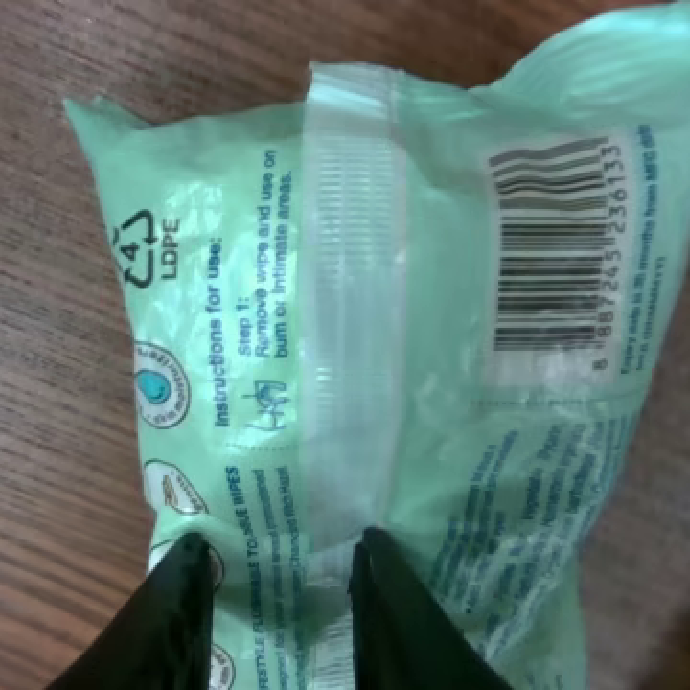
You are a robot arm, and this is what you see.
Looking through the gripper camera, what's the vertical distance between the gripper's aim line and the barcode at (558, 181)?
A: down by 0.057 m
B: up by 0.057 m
B
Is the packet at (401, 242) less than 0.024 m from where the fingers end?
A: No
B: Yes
A
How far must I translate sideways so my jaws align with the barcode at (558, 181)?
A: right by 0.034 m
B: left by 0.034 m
A
